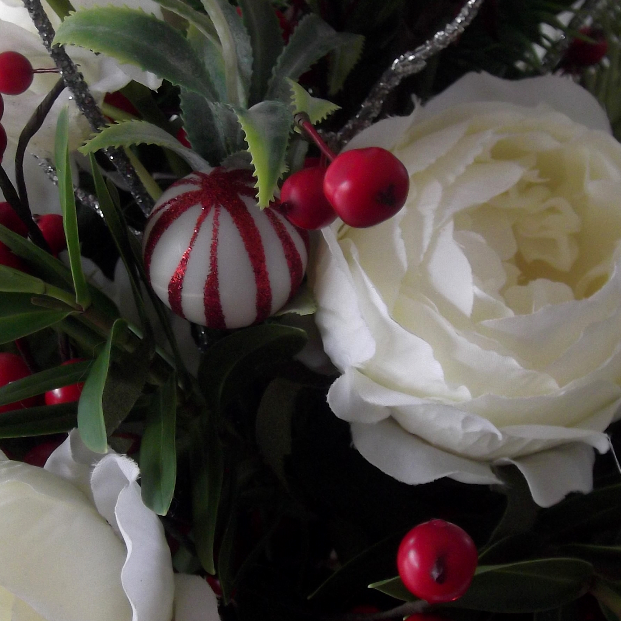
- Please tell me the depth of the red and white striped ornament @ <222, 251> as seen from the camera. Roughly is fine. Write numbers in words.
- three hundred one millimetres
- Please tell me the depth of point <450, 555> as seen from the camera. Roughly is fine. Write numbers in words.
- two hundred eighty-three millimetres
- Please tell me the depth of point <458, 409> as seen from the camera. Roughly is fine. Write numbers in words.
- three hundred three millimetres
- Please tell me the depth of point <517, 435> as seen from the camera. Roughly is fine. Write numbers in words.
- three hundred five millimetres
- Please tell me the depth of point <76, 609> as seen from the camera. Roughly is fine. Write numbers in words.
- two hundred eighty-four millimetres
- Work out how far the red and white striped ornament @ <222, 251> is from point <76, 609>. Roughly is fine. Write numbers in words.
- eighty-two millimetres
